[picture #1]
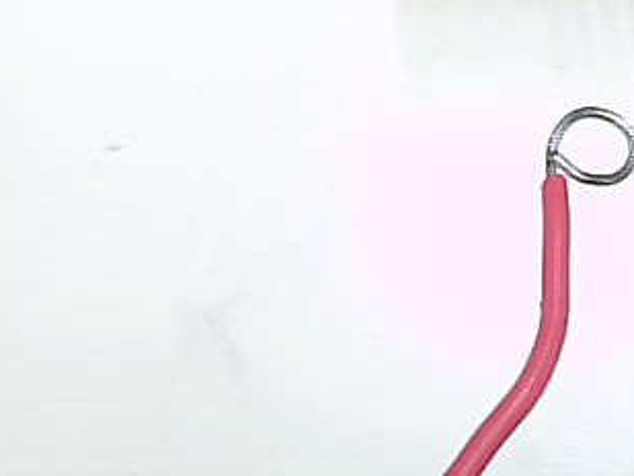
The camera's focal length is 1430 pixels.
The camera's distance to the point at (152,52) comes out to 28.5 cm.
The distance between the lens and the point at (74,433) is 24.8 cm.
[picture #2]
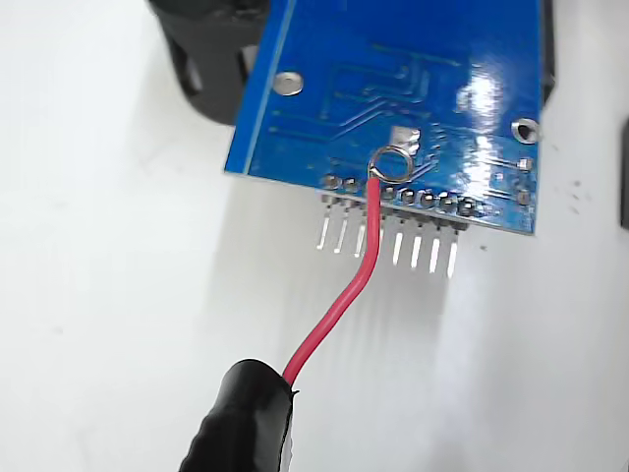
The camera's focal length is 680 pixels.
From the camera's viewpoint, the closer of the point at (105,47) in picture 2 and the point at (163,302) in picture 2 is the point at (163,302) in picture 2.
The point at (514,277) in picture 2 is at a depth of 25.1 cm.
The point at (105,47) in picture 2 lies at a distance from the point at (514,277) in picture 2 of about 21.2 cm.
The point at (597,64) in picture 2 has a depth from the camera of 28.2 cm.
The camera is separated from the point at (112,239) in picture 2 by 26.3 cm.
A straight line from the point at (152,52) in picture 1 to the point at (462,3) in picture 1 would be 6.4 cm long.
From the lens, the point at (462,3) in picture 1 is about 28.3 cm away.
